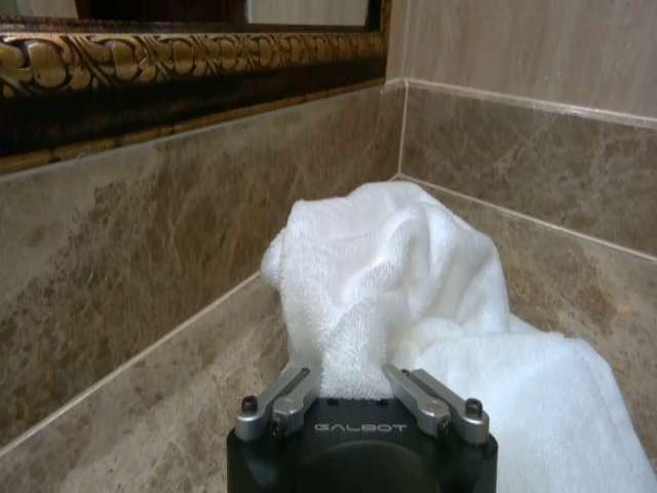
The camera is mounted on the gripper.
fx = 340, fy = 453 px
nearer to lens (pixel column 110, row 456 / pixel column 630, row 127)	pixel column 110, row 456
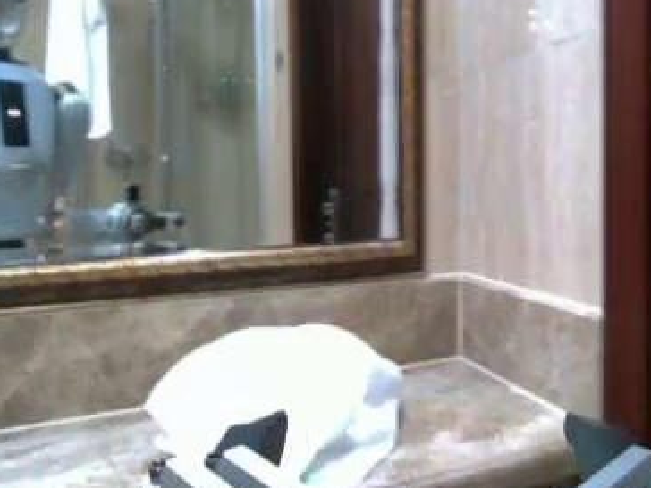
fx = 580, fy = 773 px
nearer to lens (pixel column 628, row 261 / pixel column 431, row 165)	pixel column 628, row 261
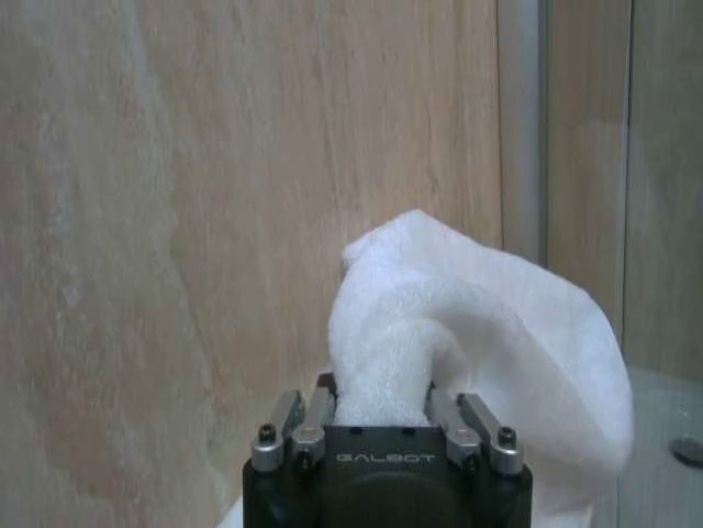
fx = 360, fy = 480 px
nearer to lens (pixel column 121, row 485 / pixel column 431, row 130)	pixel column 121, row 485
